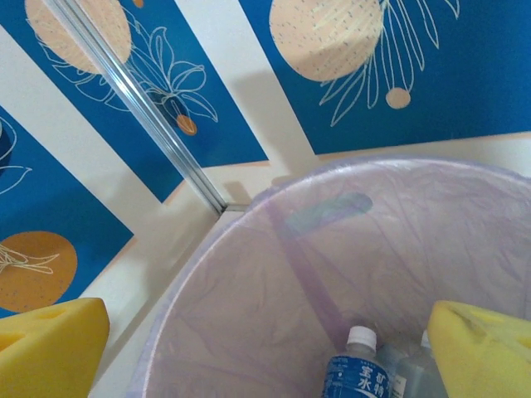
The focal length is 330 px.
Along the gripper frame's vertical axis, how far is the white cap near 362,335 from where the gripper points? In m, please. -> Move the gripper 0.226m down.
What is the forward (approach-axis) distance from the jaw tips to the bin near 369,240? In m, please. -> Approximately 0.182m.
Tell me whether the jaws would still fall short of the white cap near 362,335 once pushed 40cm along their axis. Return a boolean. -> false
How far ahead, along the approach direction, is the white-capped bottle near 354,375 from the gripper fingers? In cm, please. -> 13.6cm forward.
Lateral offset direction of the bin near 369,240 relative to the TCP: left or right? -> Right, judging by the image.
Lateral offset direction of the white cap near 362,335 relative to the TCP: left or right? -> I'm going with right.
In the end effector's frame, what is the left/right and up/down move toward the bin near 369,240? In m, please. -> You'd move 0.094m to the right and 0.096m down.
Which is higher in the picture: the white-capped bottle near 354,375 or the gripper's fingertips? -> The gripper's fingertips are higher in the picture.
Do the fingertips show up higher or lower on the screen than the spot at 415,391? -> The fingertips are higher in the shot.
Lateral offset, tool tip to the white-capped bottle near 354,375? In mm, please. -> 85mm to the right, roughly.
